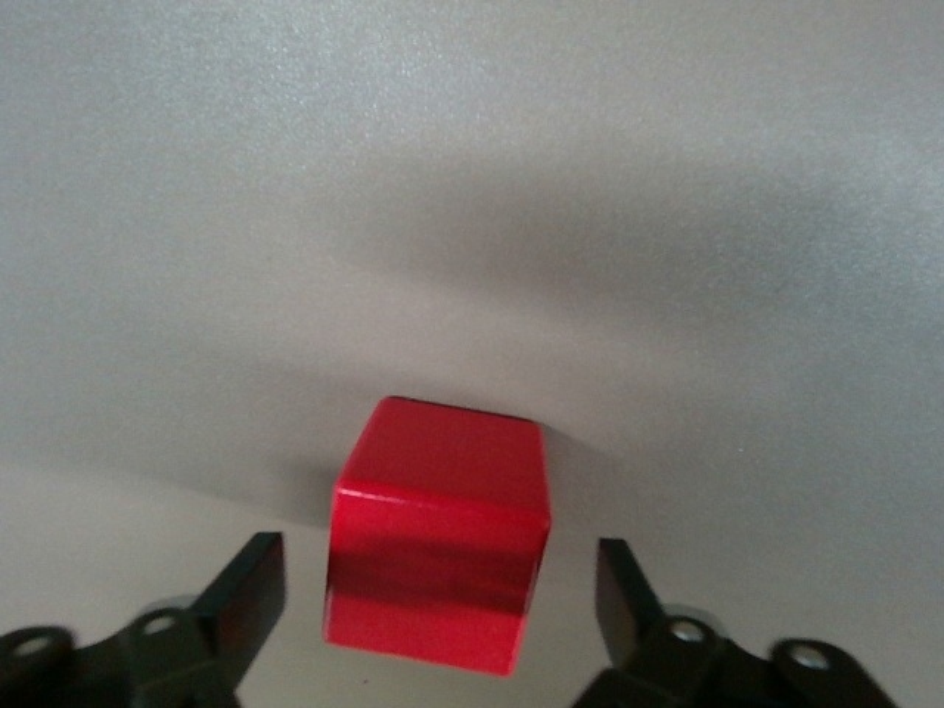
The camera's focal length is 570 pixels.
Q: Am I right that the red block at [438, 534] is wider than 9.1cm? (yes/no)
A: No.
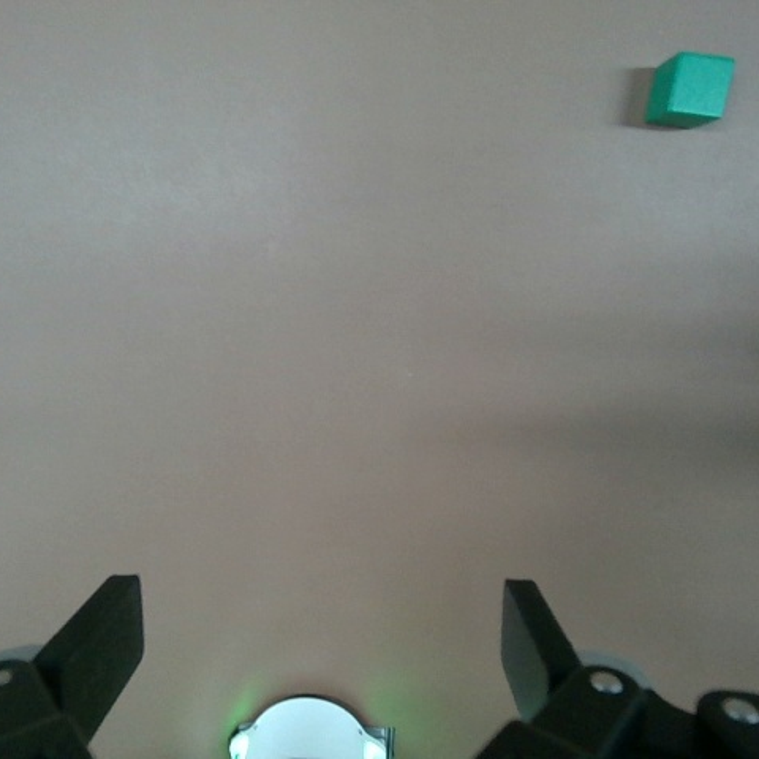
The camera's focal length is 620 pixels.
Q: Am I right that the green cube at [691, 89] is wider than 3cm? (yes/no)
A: Yes.
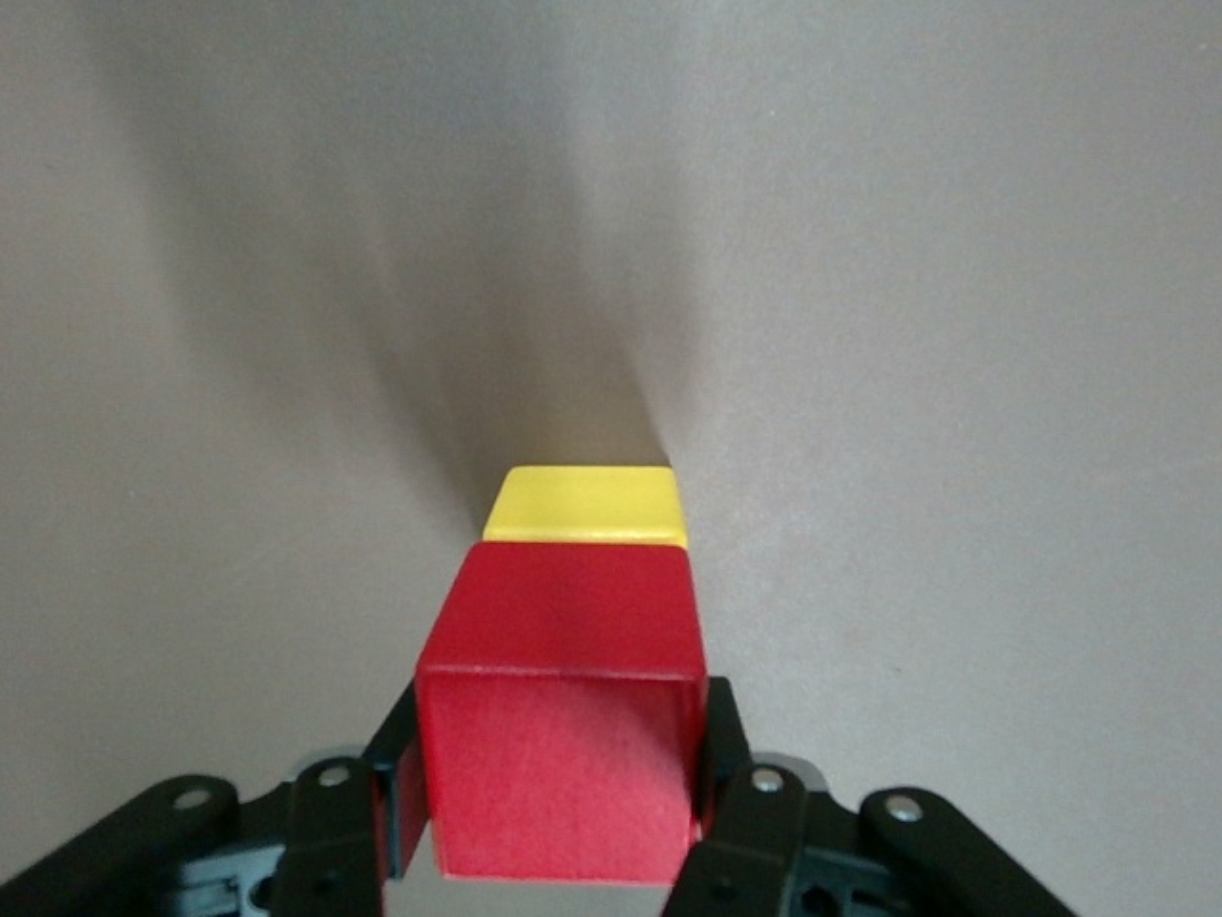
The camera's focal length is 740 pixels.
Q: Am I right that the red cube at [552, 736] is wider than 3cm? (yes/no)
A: Yes.
